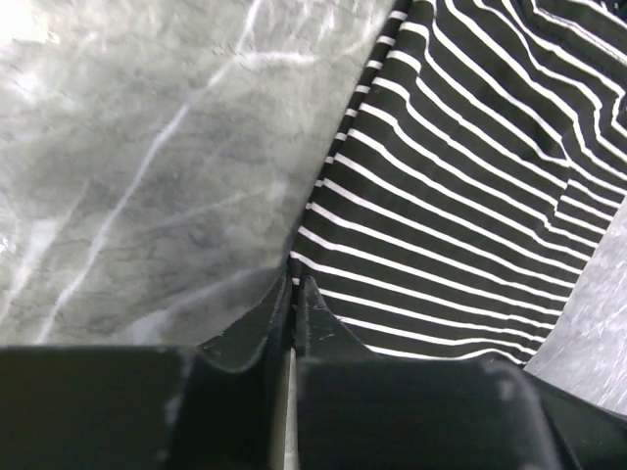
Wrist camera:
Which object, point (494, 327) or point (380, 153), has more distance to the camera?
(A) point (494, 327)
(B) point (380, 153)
(A) point (494, 327)
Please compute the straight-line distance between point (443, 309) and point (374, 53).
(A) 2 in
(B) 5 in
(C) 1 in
(B) 5 in
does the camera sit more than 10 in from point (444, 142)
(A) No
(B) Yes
(A) No
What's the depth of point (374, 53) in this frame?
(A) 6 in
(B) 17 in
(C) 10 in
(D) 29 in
(A) 6 in
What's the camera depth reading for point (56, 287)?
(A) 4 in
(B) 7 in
(A) 4 in
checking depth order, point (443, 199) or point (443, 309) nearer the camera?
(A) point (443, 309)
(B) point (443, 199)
(B) point (443, 199)
